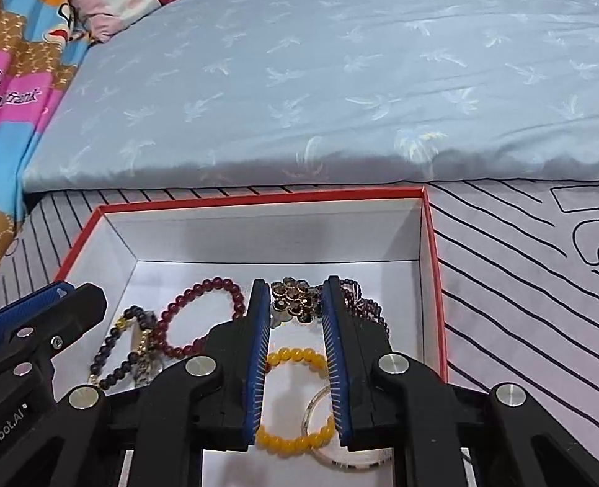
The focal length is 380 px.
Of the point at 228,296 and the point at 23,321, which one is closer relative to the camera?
the point at 23,321

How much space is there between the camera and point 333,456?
7.08 inches

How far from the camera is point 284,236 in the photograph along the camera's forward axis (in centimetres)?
24.7

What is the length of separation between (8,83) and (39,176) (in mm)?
269

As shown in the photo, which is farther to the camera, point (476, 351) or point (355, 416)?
point (476, 351)

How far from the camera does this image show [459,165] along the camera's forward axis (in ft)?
0.870

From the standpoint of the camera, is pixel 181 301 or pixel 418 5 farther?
pixel 418 5

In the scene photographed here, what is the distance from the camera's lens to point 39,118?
436 millimetres

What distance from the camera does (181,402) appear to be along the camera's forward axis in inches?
2.57

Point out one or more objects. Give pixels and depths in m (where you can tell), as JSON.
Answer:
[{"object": "dark beaded brooch", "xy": [294, 299], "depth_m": 0.133}, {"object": "orange bead bracelet", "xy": [292, 401]}, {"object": "dark bead bracelet", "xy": [122, 348]}, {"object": "red bead bracelet", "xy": [199, 317]}]

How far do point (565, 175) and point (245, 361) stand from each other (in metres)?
0.287

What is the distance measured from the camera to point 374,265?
0.832 ft

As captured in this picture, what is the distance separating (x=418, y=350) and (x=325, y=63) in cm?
31.2

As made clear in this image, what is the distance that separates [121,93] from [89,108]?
5.1 centimetres

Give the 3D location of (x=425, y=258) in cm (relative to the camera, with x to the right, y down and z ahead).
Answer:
(7.0, 0.9, 20.7)

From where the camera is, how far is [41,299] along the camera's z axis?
5.76 inches

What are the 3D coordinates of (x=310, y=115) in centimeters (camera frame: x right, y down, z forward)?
(1.0, -11.2, 32.3)

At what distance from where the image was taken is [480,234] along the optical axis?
0.811ft
